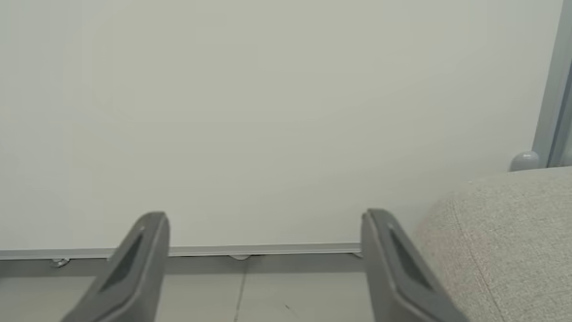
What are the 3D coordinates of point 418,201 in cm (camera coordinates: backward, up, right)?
(-77.9, -6.6, 21.2)

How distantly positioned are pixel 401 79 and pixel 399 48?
0.044 metres

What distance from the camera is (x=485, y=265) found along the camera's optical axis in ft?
1.196

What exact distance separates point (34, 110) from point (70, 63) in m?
0.101

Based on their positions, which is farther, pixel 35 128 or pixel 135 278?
pixel 35 128

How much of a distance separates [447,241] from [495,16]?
0.373m

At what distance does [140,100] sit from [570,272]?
0.578m

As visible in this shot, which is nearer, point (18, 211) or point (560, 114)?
point (560, 114)

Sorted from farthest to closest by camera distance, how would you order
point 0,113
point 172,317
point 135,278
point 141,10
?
point 172,317 → point 0,113 → point 141,10 → point 135,278

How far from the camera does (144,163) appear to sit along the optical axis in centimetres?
75.0

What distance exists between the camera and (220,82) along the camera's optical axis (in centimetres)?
68.9

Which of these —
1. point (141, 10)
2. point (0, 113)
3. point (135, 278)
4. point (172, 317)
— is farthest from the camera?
point (172, 317)

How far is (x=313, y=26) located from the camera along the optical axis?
25.75 inches

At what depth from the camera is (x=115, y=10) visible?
0.642 m

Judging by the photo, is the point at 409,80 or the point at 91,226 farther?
the point at 91,226

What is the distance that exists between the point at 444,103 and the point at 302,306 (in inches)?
15.63

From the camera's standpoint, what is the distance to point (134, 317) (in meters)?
0.080

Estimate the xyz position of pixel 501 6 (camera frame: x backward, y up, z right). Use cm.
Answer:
(-64.5, 20.1, 28.0)

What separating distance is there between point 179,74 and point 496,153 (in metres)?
0.490

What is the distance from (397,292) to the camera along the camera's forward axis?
0.275 feet

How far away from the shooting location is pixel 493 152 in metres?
0.741

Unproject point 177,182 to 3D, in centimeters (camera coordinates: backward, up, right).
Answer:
(-76.5, -3.6, -17.7)

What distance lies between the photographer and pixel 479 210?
42.3 centimetres
